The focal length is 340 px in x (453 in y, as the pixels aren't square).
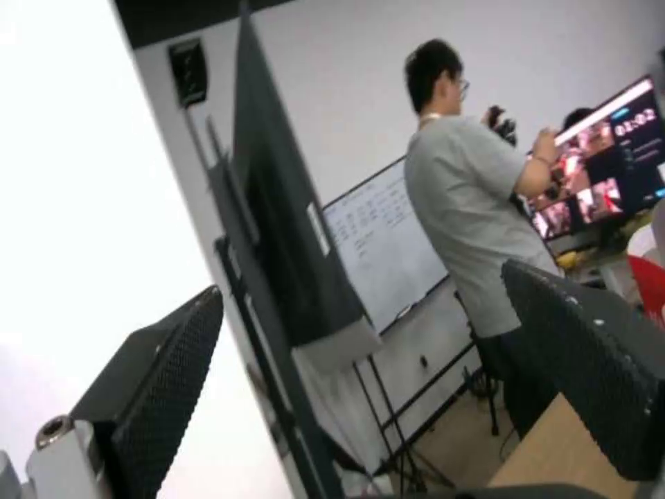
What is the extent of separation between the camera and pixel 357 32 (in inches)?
131.40

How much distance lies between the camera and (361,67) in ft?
10.793

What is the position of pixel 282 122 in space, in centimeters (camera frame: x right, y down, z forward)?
(-10.1, -19.7, 67.0)

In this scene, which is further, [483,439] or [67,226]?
[483,439]

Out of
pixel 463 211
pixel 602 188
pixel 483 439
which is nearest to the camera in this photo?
pixel 463 211

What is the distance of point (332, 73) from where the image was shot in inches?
126.20

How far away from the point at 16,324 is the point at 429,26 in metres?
3.891

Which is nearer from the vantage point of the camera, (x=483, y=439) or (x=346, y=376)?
(x=483, y=439)

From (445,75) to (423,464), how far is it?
2103 mm

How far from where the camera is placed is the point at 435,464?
242.8 cm

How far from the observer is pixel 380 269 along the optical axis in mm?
2750

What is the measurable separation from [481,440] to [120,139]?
2.548 metres

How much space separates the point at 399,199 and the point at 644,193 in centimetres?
171.5

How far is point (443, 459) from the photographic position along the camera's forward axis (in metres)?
2.425

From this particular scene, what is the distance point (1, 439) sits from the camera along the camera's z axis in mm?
506

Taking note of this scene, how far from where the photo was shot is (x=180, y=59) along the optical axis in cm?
108.1

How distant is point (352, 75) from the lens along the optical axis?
3.253 meters

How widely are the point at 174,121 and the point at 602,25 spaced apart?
16.228ft

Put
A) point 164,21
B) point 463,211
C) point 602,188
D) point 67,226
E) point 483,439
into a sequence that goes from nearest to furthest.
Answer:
1. point 67,226
2. point 463,211
3. point 602,188
4. point 483,439
5. point 164,21

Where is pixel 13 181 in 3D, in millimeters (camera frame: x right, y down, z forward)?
(-544, -92, 563)

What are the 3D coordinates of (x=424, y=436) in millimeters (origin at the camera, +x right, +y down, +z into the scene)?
(773, 1160, 2857)

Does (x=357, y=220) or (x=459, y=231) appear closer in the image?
(x=459, y=231)

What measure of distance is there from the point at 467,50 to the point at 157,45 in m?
3.080
